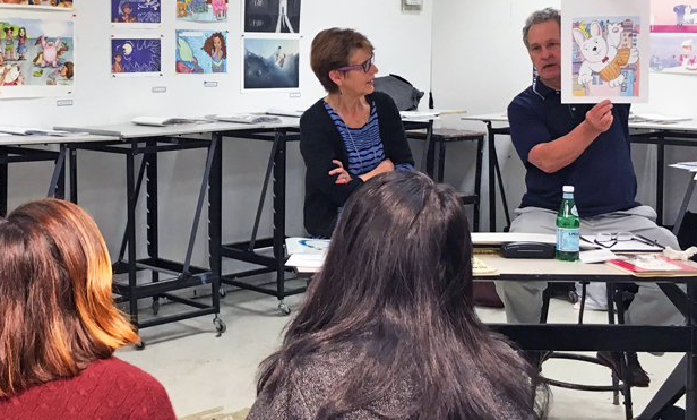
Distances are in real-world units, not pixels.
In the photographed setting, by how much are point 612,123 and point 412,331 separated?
2.19 metres

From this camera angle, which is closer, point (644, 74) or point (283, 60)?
point (644, 74)

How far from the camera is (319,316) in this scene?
52.9 inches

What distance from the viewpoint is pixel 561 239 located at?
246 cm

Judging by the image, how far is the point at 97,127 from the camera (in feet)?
14.1

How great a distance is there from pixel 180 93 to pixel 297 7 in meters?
0.89

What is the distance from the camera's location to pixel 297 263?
93.0 inches

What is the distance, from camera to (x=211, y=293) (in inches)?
197

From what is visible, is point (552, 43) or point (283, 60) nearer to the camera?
point (552, 43)

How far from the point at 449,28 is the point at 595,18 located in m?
3.13

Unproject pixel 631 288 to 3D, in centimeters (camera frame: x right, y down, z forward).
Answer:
(100, 28, 328)

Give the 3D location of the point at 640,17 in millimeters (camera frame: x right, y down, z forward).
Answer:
(894, -588, 2816)

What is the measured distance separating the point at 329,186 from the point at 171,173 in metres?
1.71

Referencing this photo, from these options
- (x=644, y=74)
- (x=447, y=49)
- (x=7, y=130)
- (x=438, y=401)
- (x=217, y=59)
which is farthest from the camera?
(x=447, y=49)

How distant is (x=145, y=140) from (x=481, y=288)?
183 cm

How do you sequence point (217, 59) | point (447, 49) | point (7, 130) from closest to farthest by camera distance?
point (7, 130), point (217, 59), point (447, 49)

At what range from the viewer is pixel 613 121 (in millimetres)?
3228

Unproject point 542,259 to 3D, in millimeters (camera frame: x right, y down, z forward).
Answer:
(516, 132, 2474)

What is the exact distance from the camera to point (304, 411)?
123 cm

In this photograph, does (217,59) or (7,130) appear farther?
(217,59)

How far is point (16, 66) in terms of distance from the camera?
420cm

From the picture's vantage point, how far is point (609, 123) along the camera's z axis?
2935 mm

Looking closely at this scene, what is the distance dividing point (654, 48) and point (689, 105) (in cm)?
36
